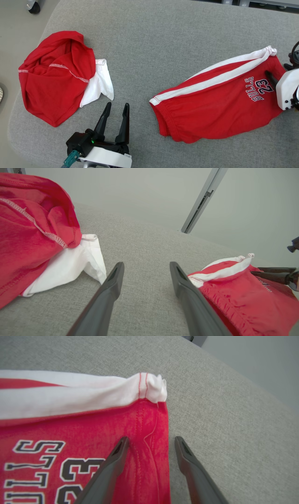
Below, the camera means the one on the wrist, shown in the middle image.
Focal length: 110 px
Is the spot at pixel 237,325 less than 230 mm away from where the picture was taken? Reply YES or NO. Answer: YES
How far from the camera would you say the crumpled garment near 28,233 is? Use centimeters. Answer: approx. 13.5 cm
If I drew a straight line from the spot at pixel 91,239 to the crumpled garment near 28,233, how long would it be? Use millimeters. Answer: approx. 87 mm
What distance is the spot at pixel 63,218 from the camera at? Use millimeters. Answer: approx. 208 mm
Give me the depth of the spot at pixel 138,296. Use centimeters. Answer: approx. 16.1 cm
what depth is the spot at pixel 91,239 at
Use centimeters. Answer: approx. 21.0 cm
